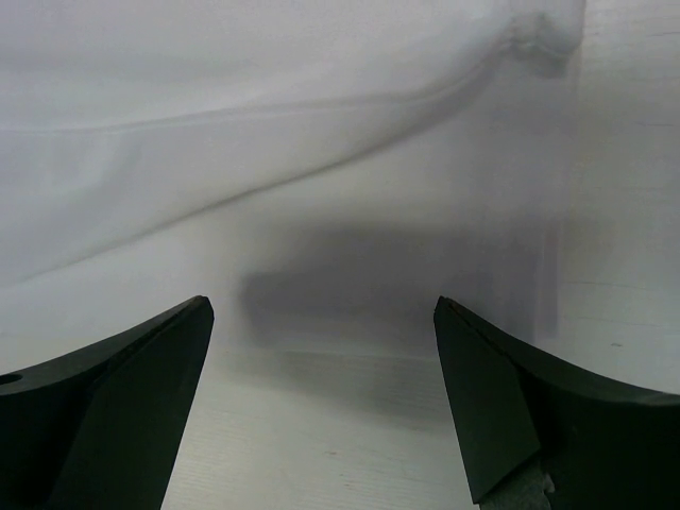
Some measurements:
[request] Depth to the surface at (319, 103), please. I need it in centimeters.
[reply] Roughly 14.0 centimeters
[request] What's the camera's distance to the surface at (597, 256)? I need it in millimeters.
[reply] Roughly 137 millimeters
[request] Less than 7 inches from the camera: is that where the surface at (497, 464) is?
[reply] Yes
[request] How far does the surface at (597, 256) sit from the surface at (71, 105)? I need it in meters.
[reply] Roughly 0.203 meters
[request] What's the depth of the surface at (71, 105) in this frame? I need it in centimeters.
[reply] Roughly 16.4 centimeters
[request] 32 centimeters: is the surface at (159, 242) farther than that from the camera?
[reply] No
